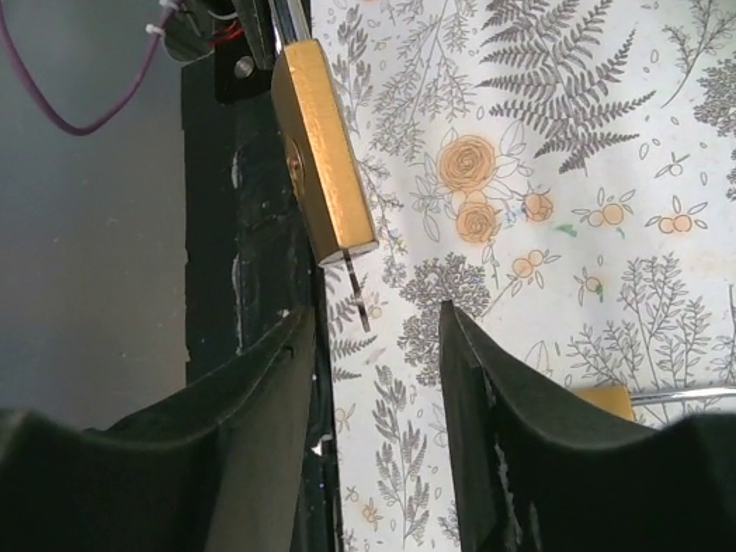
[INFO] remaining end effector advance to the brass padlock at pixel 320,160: 16 millimeters
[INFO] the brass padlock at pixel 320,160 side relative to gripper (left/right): Left
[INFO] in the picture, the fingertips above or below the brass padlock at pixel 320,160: Below
